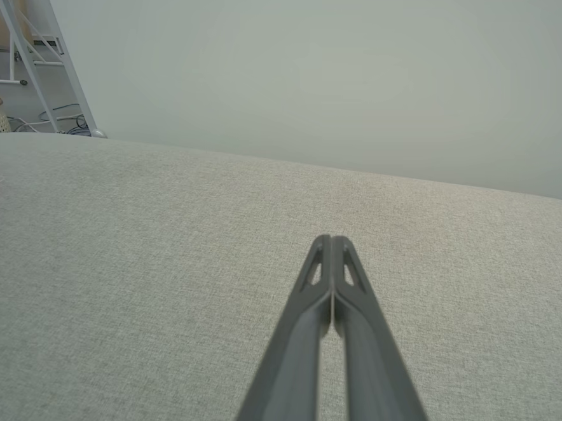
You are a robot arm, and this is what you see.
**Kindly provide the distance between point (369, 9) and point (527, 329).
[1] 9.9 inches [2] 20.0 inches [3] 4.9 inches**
[2]

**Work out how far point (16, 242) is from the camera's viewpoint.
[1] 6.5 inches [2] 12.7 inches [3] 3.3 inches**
[2]

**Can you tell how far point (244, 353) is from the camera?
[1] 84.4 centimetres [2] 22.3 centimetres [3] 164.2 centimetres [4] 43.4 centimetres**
[2]

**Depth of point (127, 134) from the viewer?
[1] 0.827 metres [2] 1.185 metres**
[1]

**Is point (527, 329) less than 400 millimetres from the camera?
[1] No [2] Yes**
[2]

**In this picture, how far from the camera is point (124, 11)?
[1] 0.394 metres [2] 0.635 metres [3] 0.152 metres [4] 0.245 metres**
[2]

